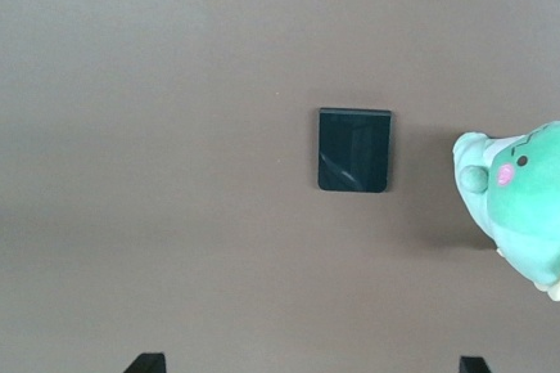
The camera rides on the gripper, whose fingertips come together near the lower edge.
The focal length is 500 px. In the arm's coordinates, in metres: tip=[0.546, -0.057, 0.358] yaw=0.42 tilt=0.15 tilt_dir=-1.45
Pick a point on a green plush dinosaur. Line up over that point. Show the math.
Green plush dinosaur: at (550, 192)
Where the gripper would land: (351, 154)
Offset right in the picture ≈ 0.143 m
Offset up in the picture ≈ 0.006 m (measured in the arm's xy plane; from this camera angle, the point appears below the landing spot)
Picture right, in the arm's axes = (cos(yaw), sin(yaw)) = (cos(0.42), sin(0.42)) = (0.913, 0.408)
Picture up, in the arm's axes = (-sin(yaw), cos(yaw)) = (-0.408, 0.913)
Move = offset right × picture right + offset up × picture up = 0.143 × (0.913, 0.408) + 0.006 × (-0.408, 0.913) = (0.128, 0.064) m
New position = tip + move = (0.546, -0.057) + (0.128, 0.064) = (0.674, 0.007) m
Length of the move = √(0.128² + 0.064²) = 0.143 m
Already lined up (within 0.02 m)? 0.143 ≥ 0.02, so no
